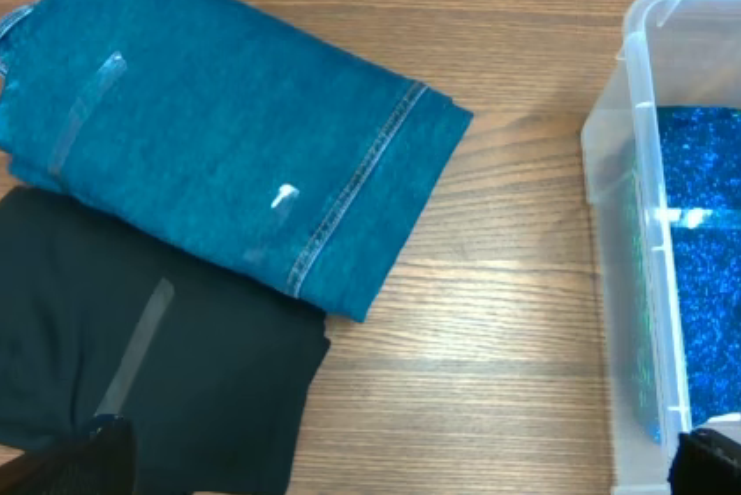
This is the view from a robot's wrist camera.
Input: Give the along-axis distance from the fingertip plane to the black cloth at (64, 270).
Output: 25.5 cm ahead.
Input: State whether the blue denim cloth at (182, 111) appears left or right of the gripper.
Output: Left, I think.
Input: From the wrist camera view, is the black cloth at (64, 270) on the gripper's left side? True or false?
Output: True.
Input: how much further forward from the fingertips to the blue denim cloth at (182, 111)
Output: 31.1 cm along the approach axis.
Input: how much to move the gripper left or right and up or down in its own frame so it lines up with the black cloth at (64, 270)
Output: Shift 22.5 cm left and 10.5 cm down.
